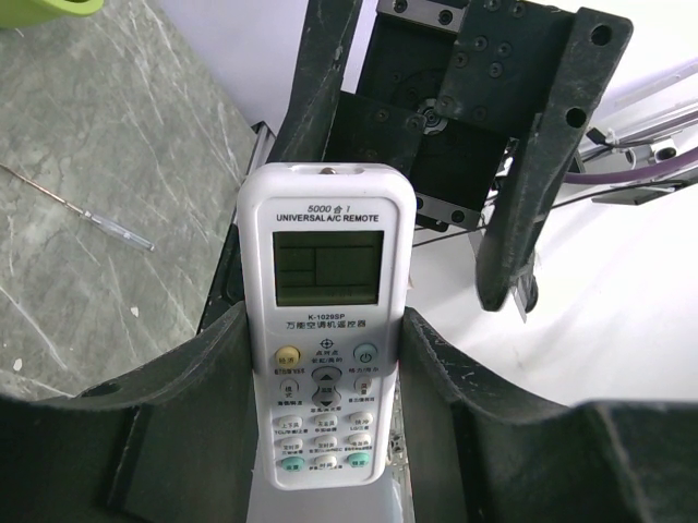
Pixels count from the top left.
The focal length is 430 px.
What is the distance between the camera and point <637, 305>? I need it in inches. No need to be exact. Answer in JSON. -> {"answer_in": 43}
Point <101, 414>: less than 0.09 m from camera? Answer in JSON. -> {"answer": true}
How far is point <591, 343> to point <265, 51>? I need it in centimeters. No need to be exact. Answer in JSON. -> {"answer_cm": 113}
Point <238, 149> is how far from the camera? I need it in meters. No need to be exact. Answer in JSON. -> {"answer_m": 0.65}
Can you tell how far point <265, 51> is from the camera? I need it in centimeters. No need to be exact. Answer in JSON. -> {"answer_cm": 67}
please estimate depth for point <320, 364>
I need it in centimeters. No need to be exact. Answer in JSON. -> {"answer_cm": 14}
